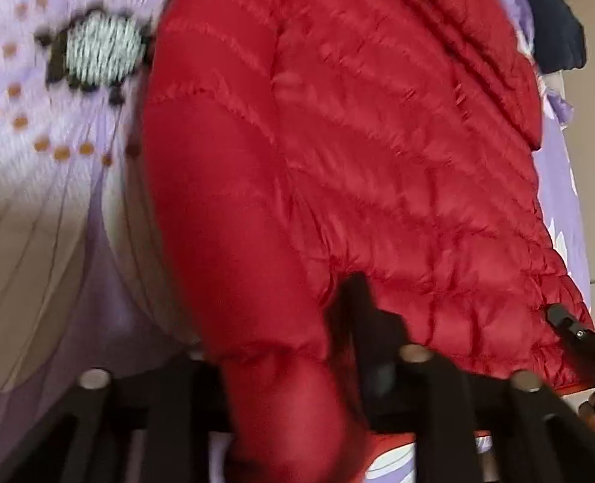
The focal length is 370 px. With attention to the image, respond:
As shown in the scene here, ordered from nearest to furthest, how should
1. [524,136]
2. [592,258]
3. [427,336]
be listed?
[427,336], [524,136], [592,258]

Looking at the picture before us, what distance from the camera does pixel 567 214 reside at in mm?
542

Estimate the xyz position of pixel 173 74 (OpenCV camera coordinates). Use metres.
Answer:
(-0.039, -0.050, 0.102)

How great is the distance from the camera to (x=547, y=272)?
285 millimetres

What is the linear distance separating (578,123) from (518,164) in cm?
106.3

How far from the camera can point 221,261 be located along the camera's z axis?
8.8 cm

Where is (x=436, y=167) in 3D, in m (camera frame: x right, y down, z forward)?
(0.075, -0.038, 0.187)

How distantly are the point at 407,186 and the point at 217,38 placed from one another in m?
0.107

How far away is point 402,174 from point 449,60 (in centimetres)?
16.2

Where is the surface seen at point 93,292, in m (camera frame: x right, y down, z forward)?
(-0.065, 0.018, 0.105)

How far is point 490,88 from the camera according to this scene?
0.290 m

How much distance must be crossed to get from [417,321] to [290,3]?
16.2 centimetres

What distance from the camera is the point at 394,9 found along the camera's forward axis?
0.212m

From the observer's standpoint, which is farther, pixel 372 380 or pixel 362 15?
pixel 362 15

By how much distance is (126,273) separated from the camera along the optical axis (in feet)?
0.372

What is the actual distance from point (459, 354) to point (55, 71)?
0.209 metres

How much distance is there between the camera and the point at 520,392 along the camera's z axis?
2.66 inches

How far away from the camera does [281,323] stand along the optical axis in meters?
0.086

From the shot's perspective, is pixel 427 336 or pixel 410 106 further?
pixel 410 106

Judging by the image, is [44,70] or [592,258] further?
[592,258]

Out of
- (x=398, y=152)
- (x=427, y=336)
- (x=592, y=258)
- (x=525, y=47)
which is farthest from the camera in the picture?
(x=592, y=258)

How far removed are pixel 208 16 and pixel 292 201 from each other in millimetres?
76

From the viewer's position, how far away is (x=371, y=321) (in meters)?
0.100
